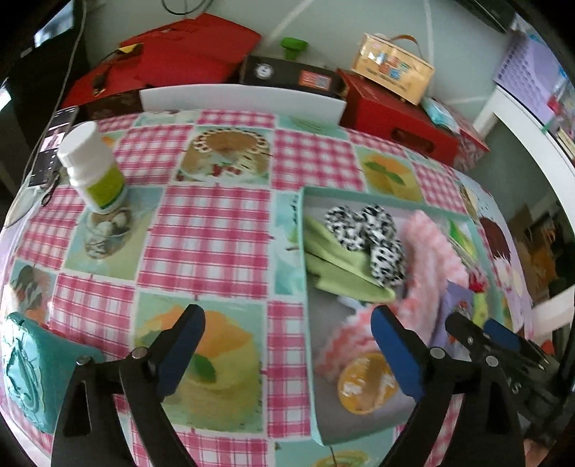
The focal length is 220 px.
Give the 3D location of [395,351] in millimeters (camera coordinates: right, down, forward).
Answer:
(47, 45, 80)

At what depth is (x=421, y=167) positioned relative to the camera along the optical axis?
0.335 meters

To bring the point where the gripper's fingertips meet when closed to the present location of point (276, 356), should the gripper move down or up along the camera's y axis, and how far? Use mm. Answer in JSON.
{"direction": "down", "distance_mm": 54}

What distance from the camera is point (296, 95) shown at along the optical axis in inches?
12.87

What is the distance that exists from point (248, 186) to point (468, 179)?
0.521m

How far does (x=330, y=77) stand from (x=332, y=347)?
426 mm

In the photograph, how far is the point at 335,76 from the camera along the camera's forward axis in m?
0.313

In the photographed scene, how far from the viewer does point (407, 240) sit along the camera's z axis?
21.4 centimetres

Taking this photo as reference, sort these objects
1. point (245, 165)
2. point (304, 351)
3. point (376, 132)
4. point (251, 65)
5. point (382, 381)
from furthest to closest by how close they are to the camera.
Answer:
point (376, 132) → point (251, 65) → point (245, 165) → point (304, 351) → point (382, 381)

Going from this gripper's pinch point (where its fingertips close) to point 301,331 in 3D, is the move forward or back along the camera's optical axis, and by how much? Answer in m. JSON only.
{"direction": "forward", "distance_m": 0.046}

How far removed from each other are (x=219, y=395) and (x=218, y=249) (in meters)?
0.129

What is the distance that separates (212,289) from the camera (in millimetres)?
180

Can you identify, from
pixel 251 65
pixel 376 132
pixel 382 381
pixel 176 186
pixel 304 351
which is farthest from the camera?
pixel 376 132

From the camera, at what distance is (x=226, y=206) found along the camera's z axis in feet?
0.730

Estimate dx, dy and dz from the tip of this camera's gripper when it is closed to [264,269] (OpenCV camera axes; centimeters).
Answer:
(-1.9, -1.5, 6.7)

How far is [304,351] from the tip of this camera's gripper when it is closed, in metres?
0.067

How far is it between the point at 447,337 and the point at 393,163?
277 millimetres

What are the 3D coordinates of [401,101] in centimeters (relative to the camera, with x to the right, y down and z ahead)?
(29.8, -37.7, 42.3)

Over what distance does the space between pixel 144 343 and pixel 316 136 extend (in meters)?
0.340

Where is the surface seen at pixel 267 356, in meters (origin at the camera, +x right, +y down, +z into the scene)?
(-0.016, 0.088, 0.162)

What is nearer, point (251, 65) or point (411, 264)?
point (411, 264)

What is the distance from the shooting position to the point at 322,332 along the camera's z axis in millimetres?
176

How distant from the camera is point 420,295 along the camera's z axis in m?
0.149

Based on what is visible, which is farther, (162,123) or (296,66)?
(296,66)

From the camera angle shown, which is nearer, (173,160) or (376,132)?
(173,160)

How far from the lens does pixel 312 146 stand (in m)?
0.292

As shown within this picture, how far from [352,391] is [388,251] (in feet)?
0.355
